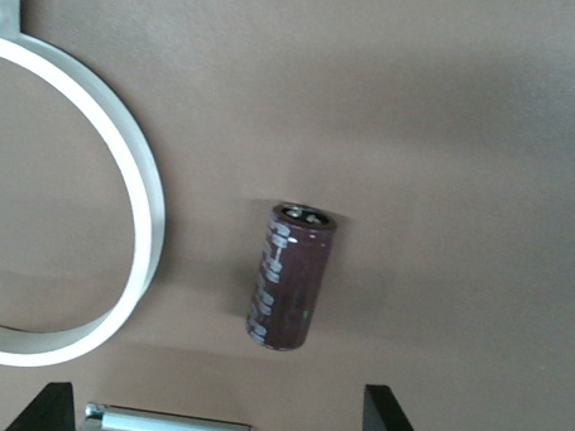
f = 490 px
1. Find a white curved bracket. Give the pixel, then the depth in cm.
(139, 188), 21 cm
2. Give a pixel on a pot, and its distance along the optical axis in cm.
pot not visible
